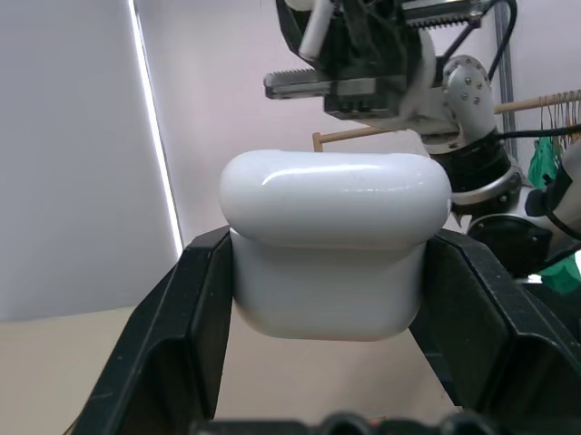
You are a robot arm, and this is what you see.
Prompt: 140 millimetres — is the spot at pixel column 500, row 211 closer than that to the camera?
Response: nope

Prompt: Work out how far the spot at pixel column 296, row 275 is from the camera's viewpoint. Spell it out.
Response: eighty-seven millimetres

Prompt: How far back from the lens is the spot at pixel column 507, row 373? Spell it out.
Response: sixty-two millimetres

